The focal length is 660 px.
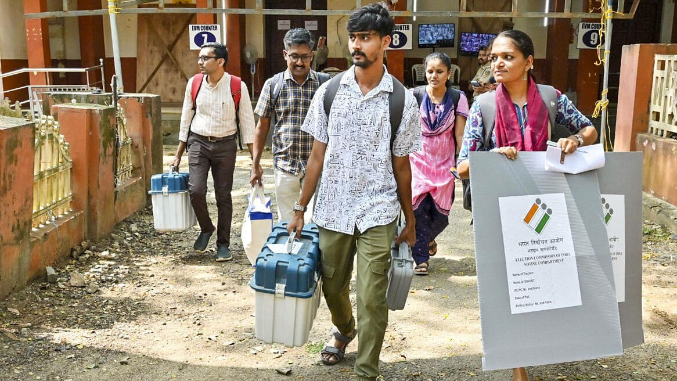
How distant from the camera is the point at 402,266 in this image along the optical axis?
3377mm

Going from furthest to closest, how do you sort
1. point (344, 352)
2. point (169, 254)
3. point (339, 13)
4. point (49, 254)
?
point (339, 13) → point (169, 254) → point (49, 254) → point (344, 352)

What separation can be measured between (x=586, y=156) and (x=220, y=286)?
10.3 ft

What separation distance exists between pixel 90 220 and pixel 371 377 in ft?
12.1

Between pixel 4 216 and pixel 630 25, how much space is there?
12.9m

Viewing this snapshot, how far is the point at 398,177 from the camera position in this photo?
338 cm

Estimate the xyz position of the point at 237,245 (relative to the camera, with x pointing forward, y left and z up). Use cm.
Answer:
(639, 98, -54)

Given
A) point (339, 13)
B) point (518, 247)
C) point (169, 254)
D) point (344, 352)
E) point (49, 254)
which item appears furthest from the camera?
point (339, 13)

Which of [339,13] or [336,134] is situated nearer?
[336,134]

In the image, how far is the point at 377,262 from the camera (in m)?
3.25

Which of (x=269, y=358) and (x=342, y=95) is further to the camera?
(x=269, y=358)

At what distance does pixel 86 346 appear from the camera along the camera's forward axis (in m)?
4.06

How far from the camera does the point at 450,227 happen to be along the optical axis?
719cm

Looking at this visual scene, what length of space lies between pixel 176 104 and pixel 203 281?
10.3 metres

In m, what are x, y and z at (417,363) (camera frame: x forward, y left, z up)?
(3.82, -0.45, -1.00)

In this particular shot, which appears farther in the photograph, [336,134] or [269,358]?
[269,358]

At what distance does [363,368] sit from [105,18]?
1406 centimetres

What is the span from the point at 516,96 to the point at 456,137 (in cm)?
206

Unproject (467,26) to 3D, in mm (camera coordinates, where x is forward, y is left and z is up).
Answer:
(14337, -2786, 3552)

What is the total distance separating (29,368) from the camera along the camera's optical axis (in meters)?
3.74

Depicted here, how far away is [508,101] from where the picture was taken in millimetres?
3278

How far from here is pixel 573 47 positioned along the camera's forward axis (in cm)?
1381

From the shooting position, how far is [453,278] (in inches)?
214
